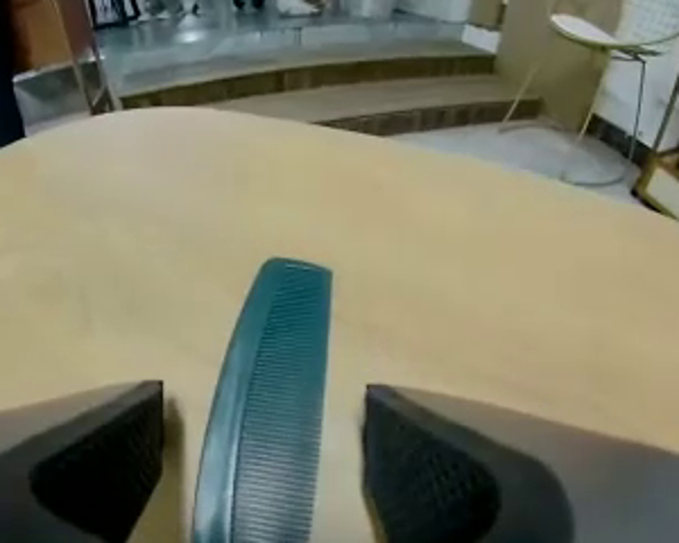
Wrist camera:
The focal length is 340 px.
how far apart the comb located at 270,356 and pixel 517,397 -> approximately 10.4 cm
